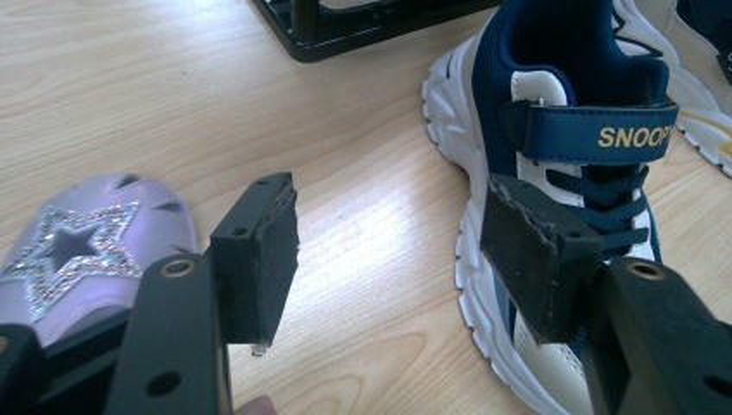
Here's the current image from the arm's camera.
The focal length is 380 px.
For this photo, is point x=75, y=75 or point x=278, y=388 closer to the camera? point x=278, y=388
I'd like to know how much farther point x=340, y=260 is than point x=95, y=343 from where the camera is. ~128 mm
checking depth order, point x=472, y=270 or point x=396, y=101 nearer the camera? point x=472, y=270
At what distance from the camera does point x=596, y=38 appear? ~183 mm
